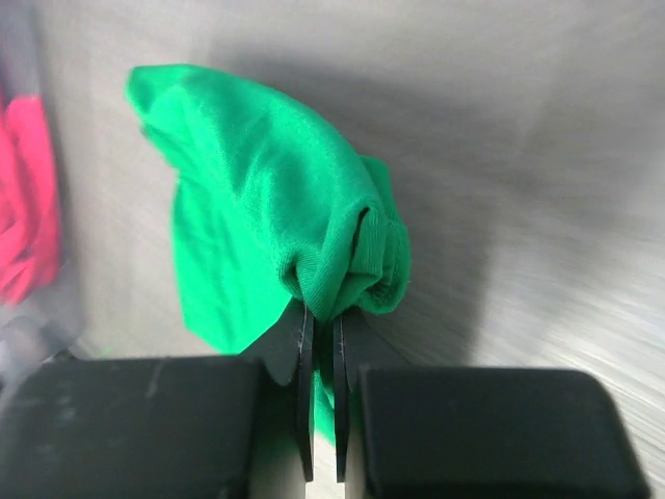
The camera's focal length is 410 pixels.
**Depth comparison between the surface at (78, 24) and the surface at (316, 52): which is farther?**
The surface at (78, 24).

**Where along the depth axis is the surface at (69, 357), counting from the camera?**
Approx. 20.7 inches.

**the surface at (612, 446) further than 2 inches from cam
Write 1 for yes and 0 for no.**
0

